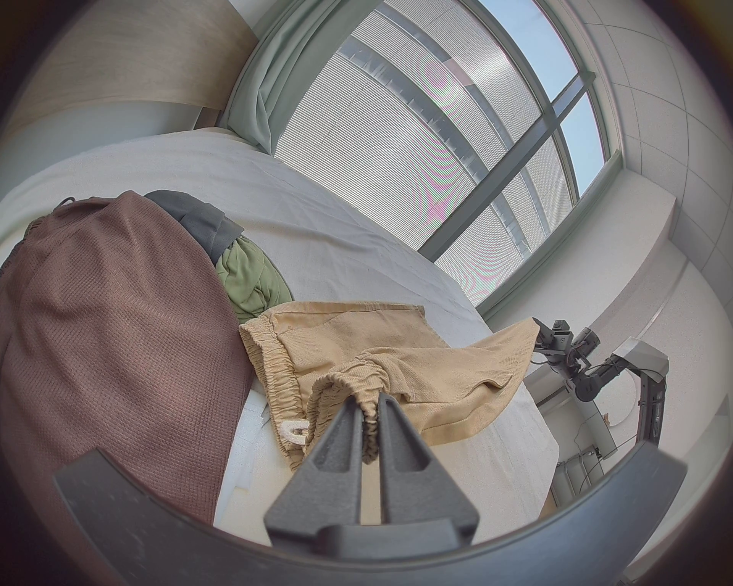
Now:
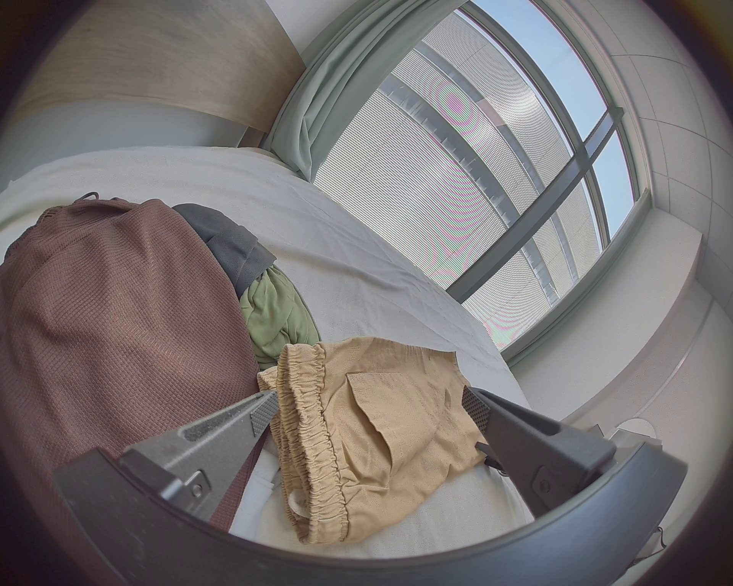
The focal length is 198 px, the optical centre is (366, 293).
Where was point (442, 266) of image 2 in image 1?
[412, 227]
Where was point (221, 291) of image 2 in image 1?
[199, 260]
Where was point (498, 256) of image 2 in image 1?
[466, 214]
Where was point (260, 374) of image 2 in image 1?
[241, 327]
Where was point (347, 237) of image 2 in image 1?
[313, 205]
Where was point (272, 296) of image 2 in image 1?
[243, 260]
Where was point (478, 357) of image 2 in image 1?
[450, 309]
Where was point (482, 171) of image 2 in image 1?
[451, 131]
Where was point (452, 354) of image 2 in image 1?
[421, 308]
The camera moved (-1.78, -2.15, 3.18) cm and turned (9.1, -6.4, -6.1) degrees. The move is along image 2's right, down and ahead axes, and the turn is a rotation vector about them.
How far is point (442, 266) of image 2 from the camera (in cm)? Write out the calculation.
In image 1: (412, 227)
Lens distortion: small
With the camera's turn undone = (412, 227) rotated by (-9.1, 6.4, 6.1) degrees = (439, 265)
Shift in x = 439 - 442 = -3 px, too small to triangulate
Depth ≈ 136.6 cm
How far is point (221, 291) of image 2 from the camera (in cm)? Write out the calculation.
In image 1: (199, 260)
Lens distortion: too large to triangulate
Depth ≈ 15.6 cm
